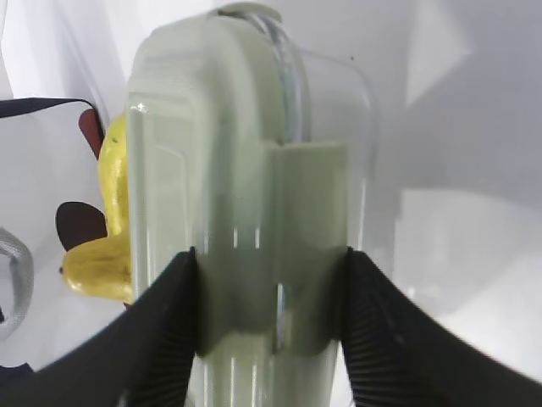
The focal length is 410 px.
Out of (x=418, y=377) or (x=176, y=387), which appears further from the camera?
(x=176, y=387)

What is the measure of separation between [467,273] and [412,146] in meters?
0.04

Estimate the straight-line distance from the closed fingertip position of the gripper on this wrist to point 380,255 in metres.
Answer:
0.06

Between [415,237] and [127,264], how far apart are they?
155mm

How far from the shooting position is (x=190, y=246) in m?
0.12

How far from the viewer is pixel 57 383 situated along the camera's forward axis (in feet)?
0.20

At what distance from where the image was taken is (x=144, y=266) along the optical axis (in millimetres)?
150

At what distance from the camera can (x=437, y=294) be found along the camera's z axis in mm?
143

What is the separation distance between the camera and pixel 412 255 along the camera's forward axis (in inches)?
5.74

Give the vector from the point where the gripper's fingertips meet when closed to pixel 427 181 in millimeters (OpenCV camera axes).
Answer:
(50, -27, 12)

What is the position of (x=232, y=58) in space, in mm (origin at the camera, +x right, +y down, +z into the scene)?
(-9, -30, 97)

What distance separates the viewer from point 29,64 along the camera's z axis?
1.949 feet

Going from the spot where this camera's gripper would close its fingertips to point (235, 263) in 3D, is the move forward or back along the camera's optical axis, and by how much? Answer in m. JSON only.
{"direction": "back", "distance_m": 0.024}

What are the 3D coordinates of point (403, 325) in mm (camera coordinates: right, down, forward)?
(25, 26, 79)

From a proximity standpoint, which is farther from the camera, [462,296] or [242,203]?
[462,296]

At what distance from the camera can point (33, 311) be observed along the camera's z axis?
1.133 feet

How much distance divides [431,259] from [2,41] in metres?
0.84

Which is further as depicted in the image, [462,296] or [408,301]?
[462,296]

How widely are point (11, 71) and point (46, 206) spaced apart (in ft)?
1.70

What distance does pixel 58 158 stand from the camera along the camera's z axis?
0.36 metres

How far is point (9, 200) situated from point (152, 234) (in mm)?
270

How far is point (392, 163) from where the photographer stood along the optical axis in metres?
0.14

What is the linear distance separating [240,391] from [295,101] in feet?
0.24

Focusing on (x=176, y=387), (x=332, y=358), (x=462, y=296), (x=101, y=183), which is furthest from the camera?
(x=101, y=183)

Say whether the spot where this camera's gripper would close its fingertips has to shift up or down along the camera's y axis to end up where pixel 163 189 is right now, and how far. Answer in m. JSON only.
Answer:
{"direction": "up", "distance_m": 0.025}

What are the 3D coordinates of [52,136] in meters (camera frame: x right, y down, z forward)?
(-0.193, -0.045, 0.368)

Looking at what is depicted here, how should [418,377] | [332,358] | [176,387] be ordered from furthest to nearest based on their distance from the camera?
[332,358] > [176,387] > [418,377]
